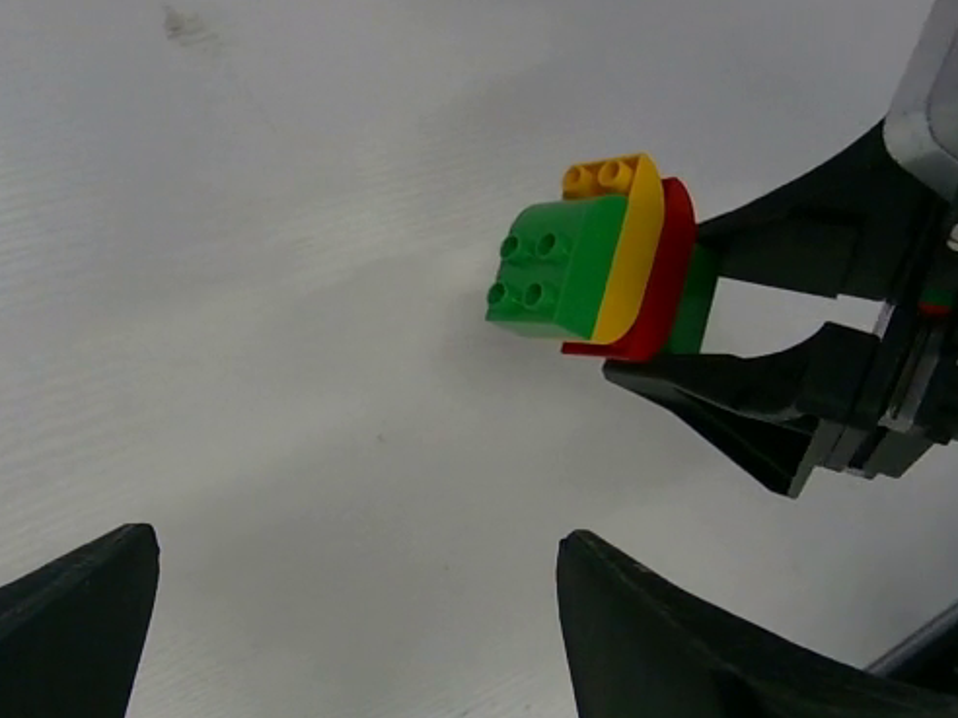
The green brick at 557,250: nearer than 7 cm to the end effector's fingertips? Answer: nope
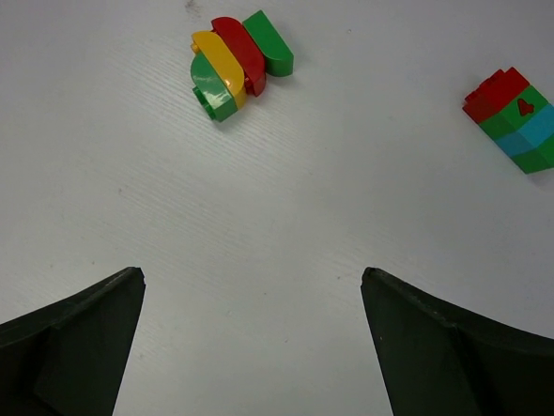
The green brick at 509,119: nearer than 13 cm to the end effector's fingertips? Answer: nope
